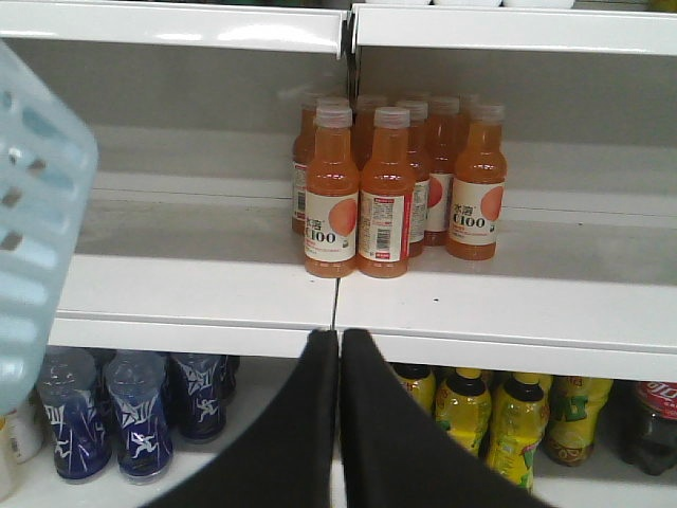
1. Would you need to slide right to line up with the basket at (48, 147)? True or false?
false
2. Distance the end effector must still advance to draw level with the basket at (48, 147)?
14.4 centimetres
